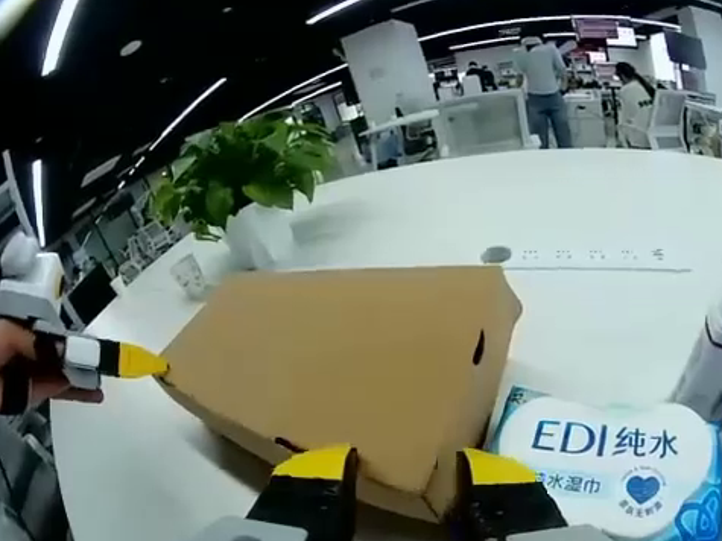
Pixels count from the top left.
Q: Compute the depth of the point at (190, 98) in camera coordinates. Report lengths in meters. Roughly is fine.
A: 4.21 m
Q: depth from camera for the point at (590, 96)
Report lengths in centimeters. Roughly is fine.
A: 203 cm
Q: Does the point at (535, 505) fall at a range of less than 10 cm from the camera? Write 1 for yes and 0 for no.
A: 1
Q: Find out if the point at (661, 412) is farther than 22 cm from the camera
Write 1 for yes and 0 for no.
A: 0
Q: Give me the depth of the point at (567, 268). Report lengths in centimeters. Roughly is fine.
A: 31 cm
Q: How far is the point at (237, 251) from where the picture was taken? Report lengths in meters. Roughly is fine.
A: 0.64 m
